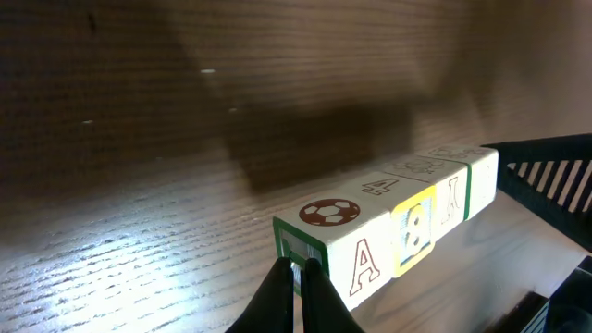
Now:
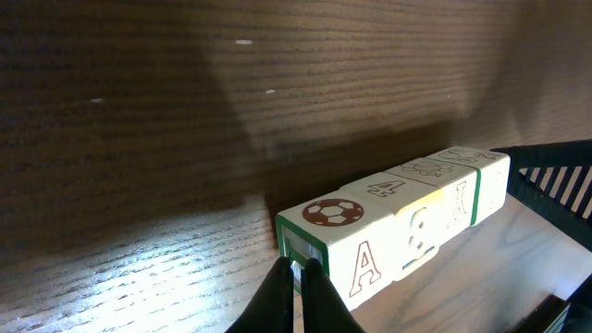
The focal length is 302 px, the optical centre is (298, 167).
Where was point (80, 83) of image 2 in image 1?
[74, 110]
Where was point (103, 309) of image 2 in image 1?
[94, 297]
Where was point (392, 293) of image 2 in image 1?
hidden
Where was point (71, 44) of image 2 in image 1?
[67, 81]
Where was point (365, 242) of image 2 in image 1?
moved
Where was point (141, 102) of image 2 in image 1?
[123, 123]
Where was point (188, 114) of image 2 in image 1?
[162, 131]
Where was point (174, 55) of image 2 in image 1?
[149, 85]
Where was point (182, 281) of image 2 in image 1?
[162, 273]
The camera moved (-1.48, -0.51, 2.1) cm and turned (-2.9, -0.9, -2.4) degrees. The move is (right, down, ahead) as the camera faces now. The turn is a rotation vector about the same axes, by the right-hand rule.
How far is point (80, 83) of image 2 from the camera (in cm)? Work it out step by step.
Same point in image 1: (74, 110)
Lens distortion: small
Corrected for the turn = (74, 110) rotated by (2.9, 0.9, 2.4) degrees = (82, 85)
Parallax in x = 82 - 80 = 2 px, too small to triangulate
Depth ≈ 7.5 cm
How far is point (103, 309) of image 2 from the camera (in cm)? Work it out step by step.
Same point in image 1: (94, 297)
Lens distortion: small
Corrected for the turn = (94, 297) rotated by (2.9, 0.9, 2.4) degrees = (100, 270)
Parallax in y = 270 - 309 = -39 px
Pixels from centre = 270 - 167 = 103 px
Depth = (focal length · move down - pixels from centre · move ahead) / parallax = (302 · (-0.51) - 103 · 2.1) / (-39) = (-154.02 - 216.3) / (-39) = -370.32 / (-39) = 9.5 cm
